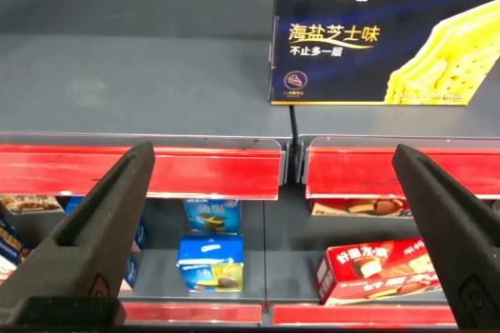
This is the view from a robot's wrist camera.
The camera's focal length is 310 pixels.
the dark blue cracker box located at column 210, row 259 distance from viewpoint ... 45.2 centimetres
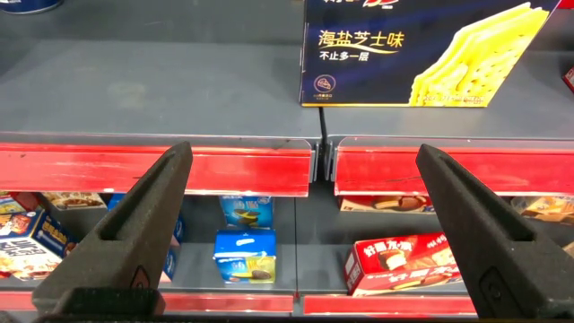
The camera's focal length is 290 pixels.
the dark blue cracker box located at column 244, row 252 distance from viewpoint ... 45.2 centimetres
